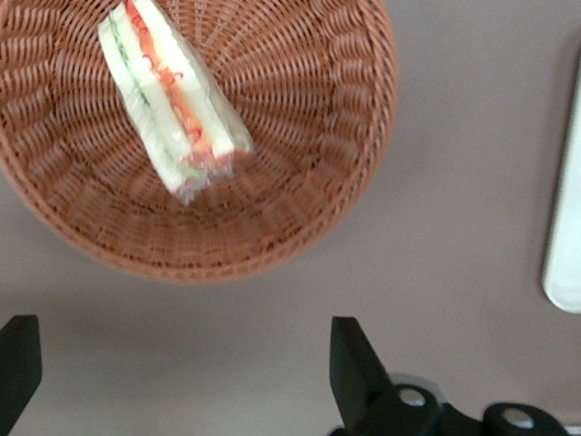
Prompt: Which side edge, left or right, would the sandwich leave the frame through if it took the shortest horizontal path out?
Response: left

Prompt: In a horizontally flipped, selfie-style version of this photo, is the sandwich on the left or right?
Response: right

